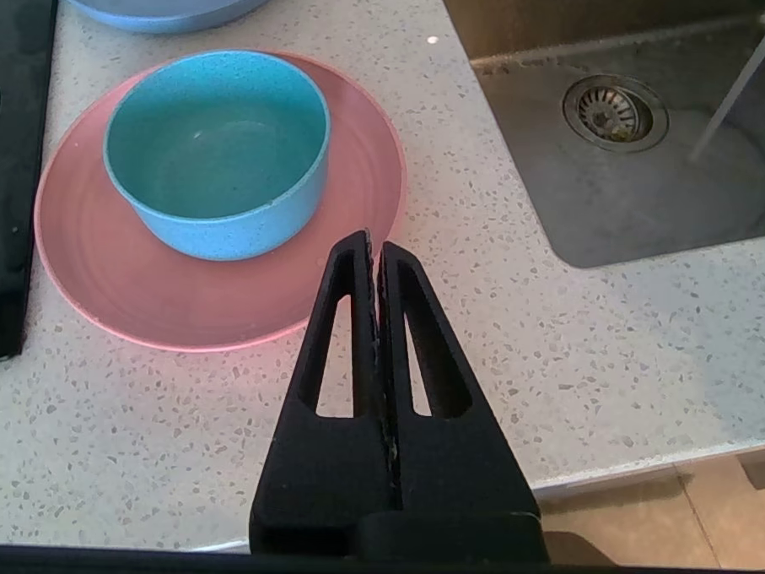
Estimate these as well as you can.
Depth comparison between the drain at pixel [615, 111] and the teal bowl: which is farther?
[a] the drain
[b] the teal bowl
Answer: a
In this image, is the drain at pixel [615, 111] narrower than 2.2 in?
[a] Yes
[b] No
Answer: b
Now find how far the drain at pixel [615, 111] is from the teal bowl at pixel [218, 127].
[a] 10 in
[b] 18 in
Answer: b
